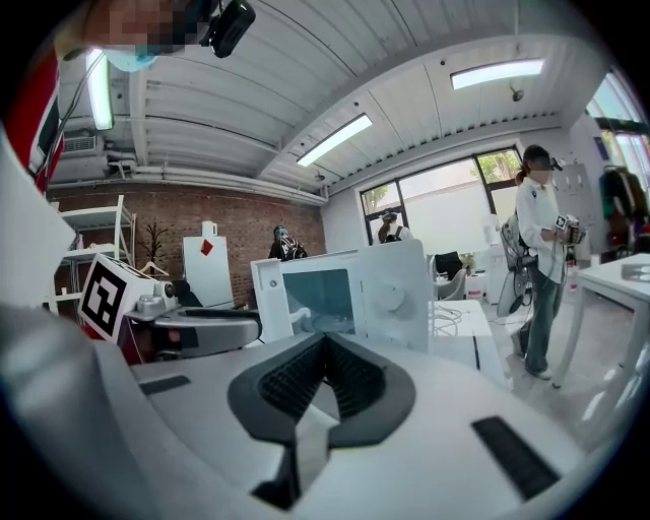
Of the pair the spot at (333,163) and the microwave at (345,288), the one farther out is the spot at (333,163).
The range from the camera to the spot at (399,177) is 280 centimetres.
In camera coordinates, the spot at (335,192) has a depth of 347 centimetres.
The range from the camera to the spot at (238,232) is 236 centimetres.
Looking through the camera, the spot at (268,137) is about 178 centimetres away.
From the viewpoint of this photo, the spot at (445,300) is 92 centimetres away.
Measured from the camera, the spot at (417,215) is 268 centimetres away.
